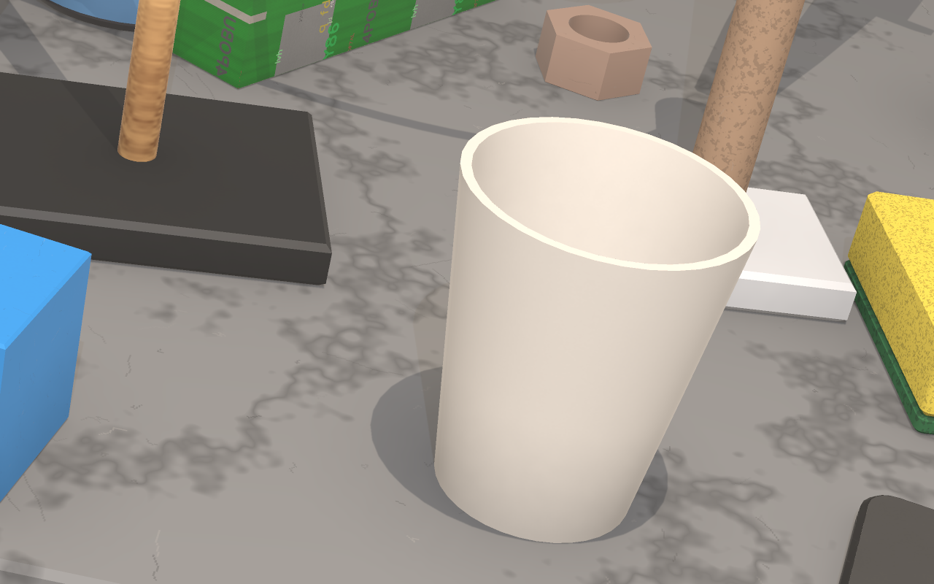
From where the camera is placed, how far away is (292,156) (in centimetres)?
73.6

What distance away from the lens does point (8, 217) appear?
2.199 ft

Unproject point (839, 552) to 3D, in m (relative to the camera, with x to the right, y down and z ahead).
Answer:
(0.105, 0.074, 0.631)

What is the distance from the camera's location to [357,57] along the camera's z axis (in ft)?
2.787

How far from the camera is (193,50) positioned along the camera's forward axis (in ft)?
2.661

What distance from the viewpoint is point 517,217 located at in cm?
62.0

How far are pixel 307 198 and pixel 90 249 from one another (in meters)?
0.074

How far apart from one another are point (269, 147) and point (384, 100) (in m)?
0.093

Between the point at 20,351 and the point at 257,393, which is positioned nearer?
the point at 20,351

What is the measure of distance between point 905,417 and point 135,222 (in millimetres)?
247

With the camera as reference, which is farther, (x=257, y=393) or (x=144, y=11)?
(x=144, y=11)

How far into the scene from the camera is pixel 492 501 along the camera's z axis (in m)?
0.602

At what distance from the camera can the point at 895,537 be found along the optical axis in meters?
0.629

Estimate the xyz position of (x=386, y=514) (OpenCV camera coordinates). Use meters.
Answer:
(-0.022, 0.060, 0.603)

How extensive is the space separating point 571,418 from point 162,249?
0.165 m

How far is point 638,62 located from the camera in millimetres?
864

